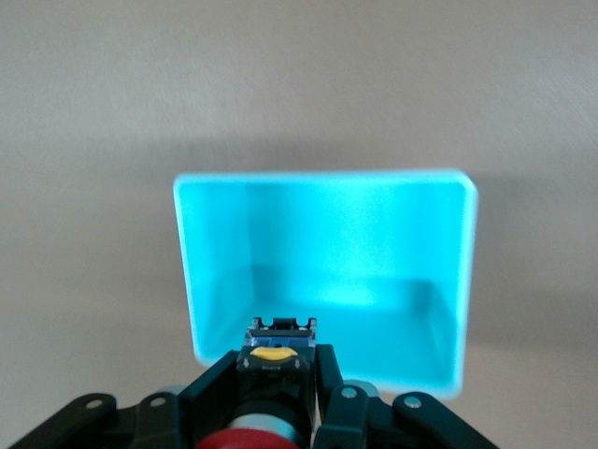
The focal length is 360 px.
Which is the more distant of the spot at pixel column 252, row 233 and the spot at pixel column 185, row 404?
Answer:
the spot at pixel column 252, row 233
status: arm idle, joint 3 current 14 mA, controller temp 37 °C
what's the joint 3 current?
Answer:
14 mA
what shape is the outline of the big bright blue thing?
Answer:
rectangle with rounded corners
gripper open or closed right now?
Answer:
It's closed on a part.
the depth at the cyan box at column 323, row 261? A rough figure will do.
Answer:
248 millimeters
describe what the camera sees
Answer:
A black gripper holds a black part with a yellow piece and a red end in front of an empty cyan bin on a plain greyish surface.
